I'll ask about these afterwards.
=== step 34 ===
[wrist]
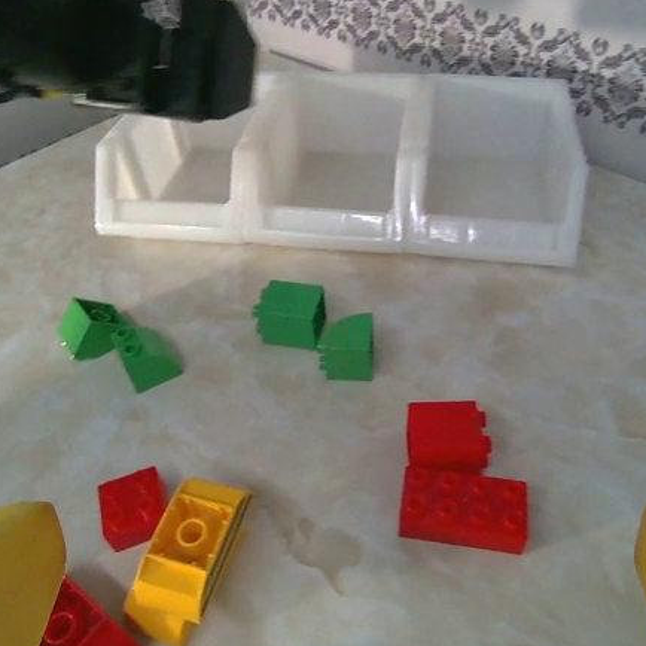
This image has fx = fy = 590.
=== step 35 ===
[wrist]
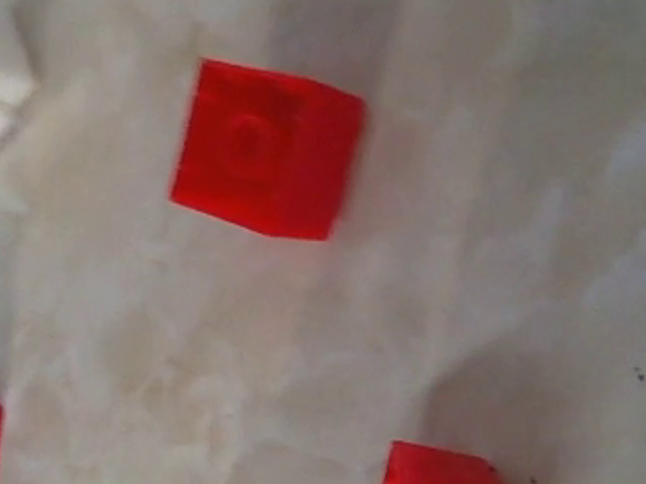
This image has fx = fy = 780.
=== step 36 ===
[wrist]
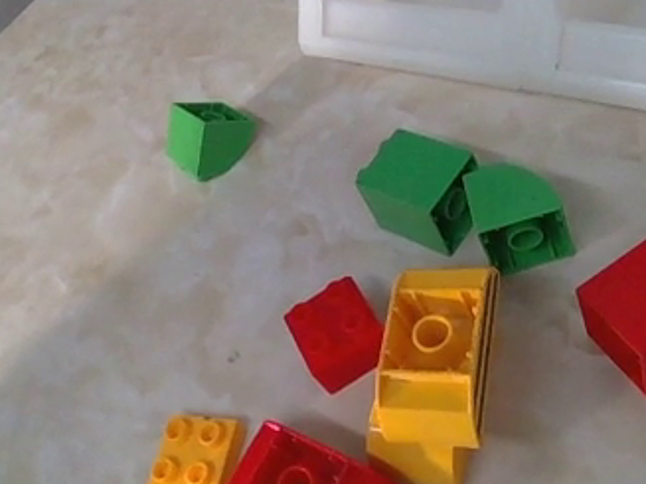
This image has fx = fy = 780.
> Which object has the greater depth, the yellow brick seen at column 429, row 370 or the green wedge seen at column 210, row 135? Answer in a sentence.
My answer is the green wedge.
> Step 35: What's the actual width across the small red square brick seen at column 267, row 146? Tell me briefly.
About 37 mm.
